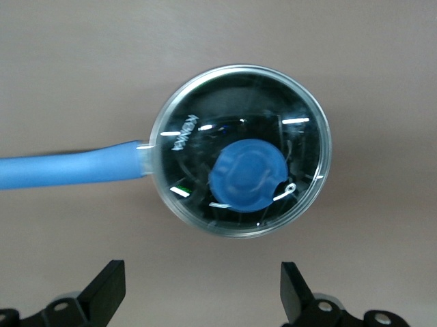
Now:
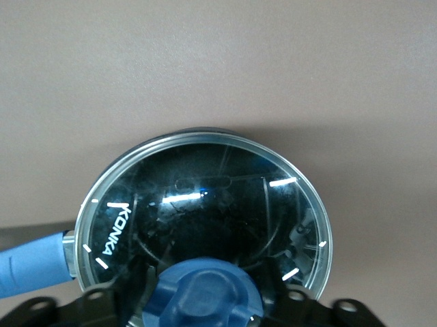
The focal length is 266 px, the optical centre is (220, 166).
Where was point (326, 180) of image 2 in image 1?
[328, 120]
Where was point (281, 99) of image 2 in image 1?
[297, 52]
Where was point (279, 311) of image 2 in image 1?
on the gripper
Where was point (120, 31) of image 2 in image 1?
out of view
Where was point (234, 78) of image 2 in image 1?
[261, 33]
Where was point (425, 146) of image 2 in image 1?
[407, 94]
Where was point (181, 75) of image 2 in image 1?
[220, 30]
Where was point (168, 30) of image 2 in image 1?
out of view
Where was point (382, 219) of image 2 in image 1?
[369, 154]
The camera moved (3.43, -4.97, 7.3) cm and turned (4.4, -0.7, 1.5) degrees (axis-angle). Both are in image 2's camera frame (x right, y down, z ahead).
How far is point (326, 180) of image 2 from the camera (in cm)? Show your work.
Match in image 1: (328, 120)
Lens distortion: small
Without the rotation = (328, 120) rotated by (-4.4, 0.7, -1.5) degrees = (330, 138)
Parallax in y = 138 - 180 = -42 px
Pixels from centre = 138 - 166 = -28 px
Depth = (focal length × move down - pixels from centre × move ahead) / parallax = (266 × (-4.97) - (-28) × 7.3) / (-42) = (-1322.02 - (-204.4)) / (-42) = -1117.62 / (-42) = 26.6 cm
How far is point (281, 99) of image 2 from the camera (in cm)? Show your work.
Match in image 1: (297, 52)
Lens distortion: small
Without the rotation = (297, 52) rotated by (-4.4, 0.7, -1.5) degrees = (296, 73)
Parallax in y = 73 - 99 = -26 px
Pixels from centre = 73 - 166 = -93 px
Depth = (focal length × move down - pixels from centre × move ahead) / parallax = (266 × (-4.97) - (-93) × 7.3) / (-26) = (-1322.02 - (-678.9)) / (-26) = -643.12 / (-26) = 24.7 cm
